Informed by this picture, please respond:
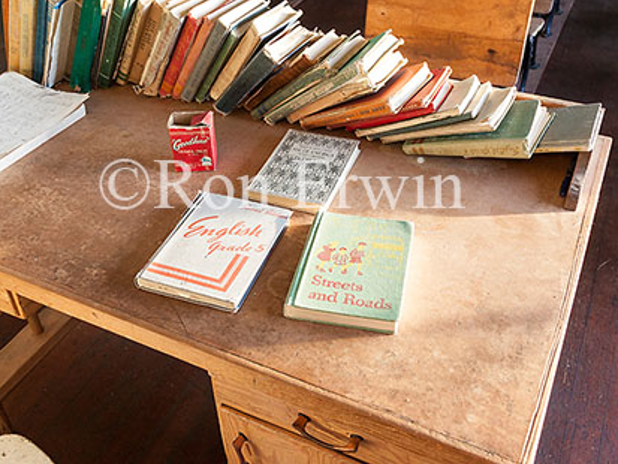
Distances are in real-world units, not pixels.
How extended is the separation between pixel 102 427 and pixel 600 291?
1.61 m

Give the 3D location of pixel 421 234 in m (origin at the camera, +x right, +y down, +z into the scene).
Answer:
(0.20, 0.00, 1.15)

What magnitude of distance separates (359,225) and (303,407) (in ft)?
1.16

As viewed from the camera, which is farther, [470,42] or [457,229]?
[470,42]

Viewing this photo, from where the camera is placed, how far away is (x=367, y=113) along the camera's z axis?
53.0 inches

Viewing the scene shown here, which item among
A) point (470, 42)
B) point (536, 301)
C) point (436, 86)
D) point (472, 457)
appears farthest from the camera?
point (470, 42)

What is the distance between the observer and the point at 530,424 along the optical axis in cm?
83

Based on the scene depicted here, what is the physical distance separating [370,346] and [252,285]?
223 millimetres

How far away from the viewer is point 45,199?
1.24m

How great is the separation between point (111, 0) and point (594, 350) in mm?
1662

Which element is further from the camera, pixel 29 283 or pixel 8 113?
pixel 8 113

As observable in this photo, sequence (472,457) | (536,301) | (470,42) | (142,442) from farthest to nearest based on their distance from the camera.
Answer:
(470,42)
(142,442)
(536,301)
(472,457)

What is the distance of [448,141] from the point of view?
133 cm

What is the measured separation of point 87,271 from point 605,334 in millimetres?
1591

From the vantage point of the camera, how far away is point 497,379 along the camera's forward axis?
35.3 inches

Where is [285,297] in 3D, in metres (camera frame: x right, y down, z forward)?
(-0.04, 0.10, 1.02)

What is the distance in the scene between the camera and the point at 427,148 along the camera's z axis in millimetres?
1343

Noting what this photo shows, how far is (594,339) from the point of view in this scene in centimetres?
197

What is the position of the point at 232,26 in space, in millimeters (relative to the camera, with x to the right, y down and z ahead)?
(-172, -465, 1427)

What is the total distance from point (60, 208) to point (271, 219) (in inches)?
16.4

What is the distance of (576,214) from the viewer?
119 cm

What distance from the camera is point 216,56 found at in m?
1.47

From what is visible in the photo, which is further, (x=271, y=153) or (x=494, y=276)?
(x=271, y=153)
